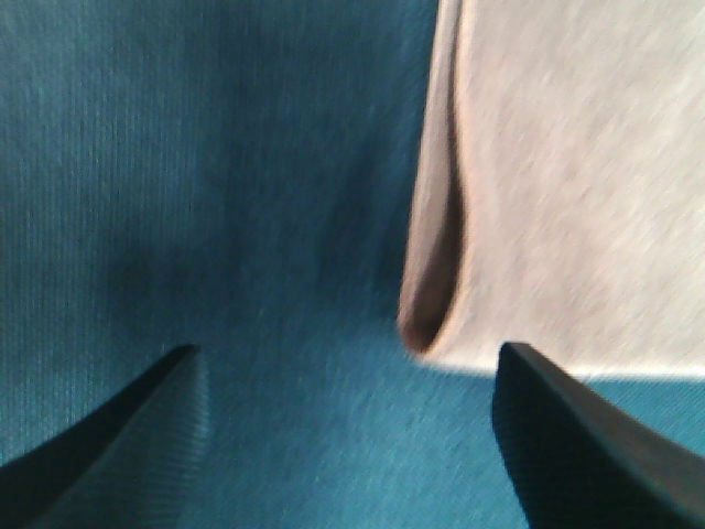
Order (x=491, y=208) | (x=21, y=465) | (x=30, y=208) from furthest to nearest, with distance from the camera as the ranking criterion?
(x=491, y=208) → (x=30, y=208) → (x=21, y=465)

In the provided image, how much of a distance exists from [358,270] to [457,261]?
0.029m

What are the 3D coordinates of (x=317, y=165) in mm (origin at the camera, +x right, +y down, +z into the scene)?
(-9, -20, 146)

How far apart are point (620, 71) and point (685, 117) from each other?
0.095 ft

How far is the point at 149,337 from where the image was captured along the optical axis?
0.142 m

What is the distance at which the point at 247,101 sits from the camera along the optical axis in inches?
5.45

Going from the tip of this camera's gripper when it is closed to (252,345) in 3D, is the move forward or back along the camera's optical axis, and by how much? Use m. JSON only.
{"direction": "forward", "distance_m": 0.029}

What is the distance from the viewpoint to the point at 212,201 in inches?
5.53

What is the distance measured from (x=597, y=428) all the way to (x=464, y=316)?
0.080m

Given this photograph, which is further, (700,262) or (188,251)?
(700,262)

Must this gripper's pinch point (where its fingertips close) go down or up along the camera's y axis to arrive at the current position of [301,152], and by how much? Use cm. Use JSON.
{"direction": "up", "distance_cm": 5.5}

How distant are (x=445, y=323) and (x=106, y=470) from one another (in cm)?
10.6

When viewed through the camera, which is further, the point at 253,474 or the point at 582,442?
the point at 253,474

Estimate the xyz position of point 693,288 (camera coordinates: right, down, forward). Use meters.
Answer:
(0.113, 0.016, 0.181)

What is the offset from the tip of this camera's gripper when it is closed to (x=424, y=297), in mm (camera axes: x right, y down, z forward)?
(22, -15, 37)

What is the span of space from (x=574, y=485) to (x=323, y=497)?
98 mm

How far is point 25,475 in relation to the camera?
0.229 feet

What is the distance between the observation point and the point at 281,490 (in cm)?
16.0

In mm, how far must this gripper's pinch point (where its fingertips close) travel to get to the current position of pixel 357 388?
42

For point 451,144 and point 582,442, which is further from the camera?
point 451,144

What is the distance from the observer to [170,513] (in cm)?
9.8

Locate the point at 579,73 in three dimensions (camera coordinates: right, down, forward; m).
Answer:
(0.068, -0.049, 0.162)

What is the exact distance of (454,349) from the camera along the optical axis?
16.3 cm

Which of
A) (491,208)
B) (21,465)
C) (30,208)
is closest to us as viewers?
(21,465)

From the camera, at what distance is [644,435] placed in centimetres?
8.2

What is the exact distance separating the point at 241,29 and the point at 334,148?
3.7cm

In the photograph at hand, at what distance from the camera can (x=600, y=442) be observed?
7.9 cm
